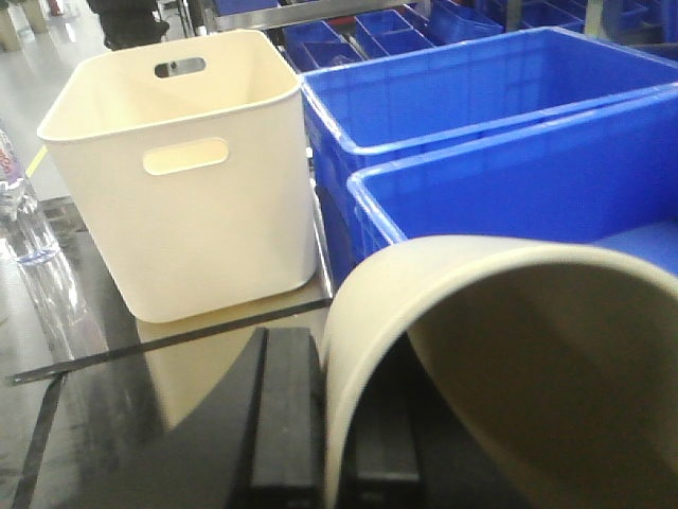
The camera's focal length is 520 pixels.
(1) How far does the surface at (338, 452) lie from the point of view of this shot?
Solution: 8.0 cm
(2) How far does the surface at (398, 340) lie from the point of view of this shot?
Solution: 11.0 cm
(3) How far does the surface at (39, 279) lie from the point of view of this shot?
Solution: 69.2 cm
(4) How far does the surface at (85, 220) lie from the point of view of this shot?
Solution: 50.7 cm
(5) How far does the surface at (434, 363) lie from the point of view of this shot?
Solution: 17.2 cm
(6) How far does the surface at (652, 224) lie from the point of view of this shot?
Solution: 61.2 cm
